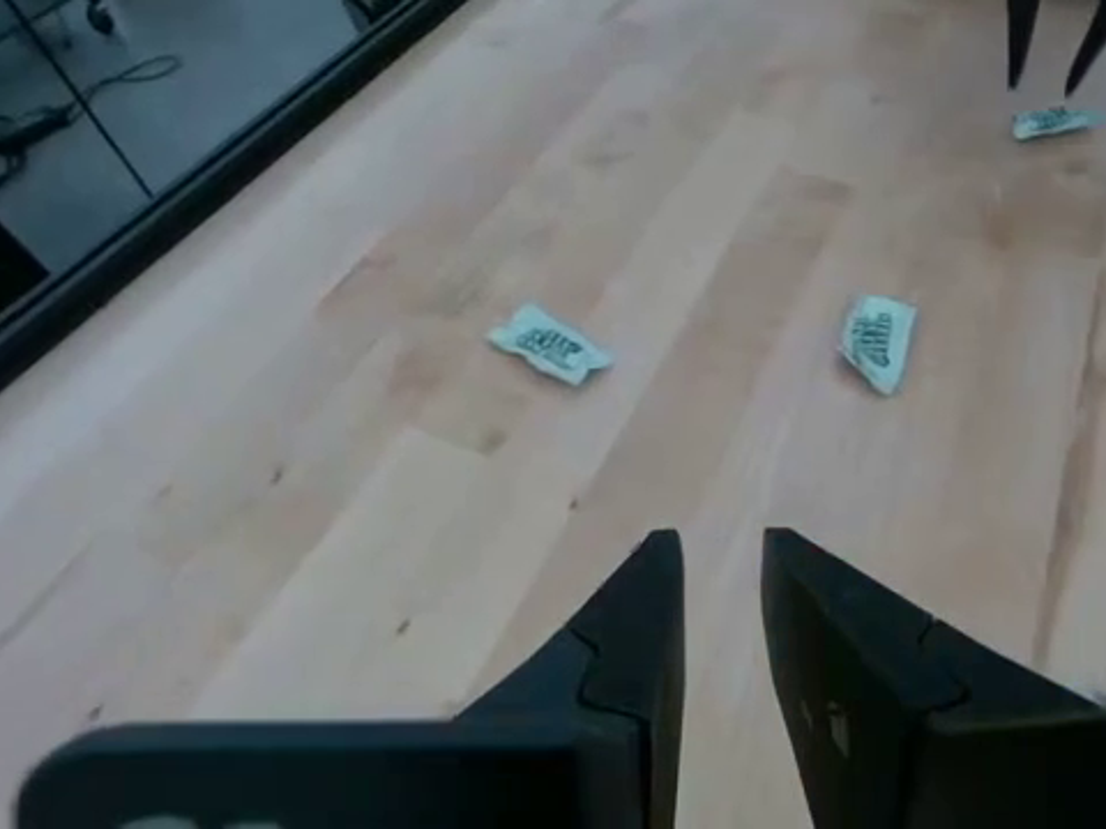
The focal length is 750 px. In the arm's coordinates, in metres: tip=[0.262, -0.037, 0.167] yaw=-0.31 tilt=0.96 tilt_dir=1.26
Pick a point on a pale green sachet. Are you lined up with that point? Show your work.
Pale green sachet: at (879, 321)
Spot straight below the gripper: (672, 777)
Error right in the picture ≈ 0.105 m
Error up in the picture ≈ 0.206 m
Picture right, in the arm's axes = (cos(yaw), sin(yaw)) = (cos(-0.31), sin(-0.31)) = (0.952, -0.305)
Picture up, in the arm's axes = (-sin(yaw), cos(yaw)) = (0.305, 0.952)
Move = error right × picture right + error up × picture up = 0.105 × (0.952, -0.305) + 0.206 × (0.305, 0.952) = (0.163, 0.164) m
Target = tip + move = (0.262, -0.037) + (0.163, 0.164) = (0.425, 0.127) m
Distance to move = √(0.163² + 0.164²) = 0.231 m
Lined up (within 0.02 m)? 0.231 ≥ 0.02, so no
